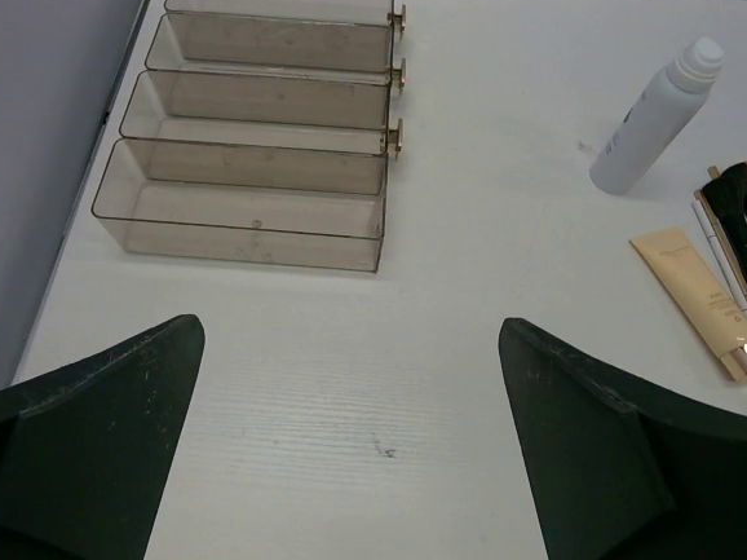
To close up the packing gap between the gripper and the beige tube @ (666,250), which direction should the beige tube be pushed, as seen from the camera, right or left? left
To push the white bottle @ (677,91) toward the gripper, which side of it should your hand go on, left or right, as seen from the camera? right
